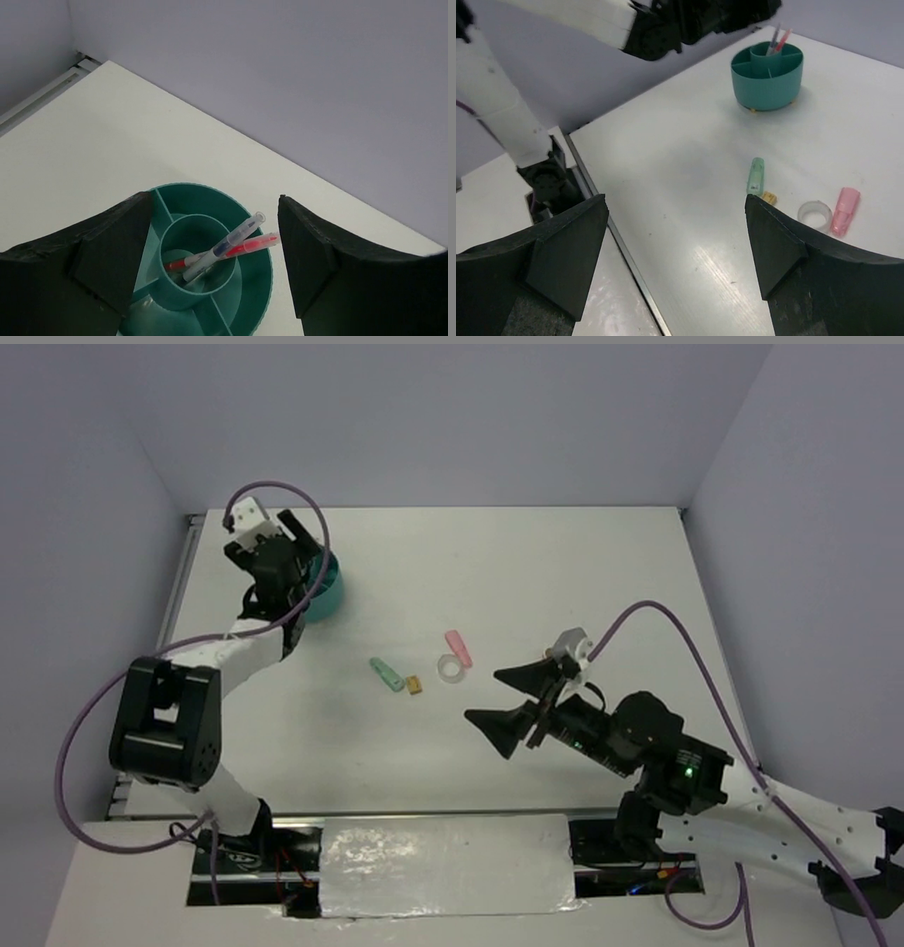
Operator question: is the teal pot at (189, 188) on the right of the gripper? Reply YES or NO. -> NO
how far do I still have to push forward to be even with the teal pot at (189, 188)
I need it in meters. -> 0.078 metres
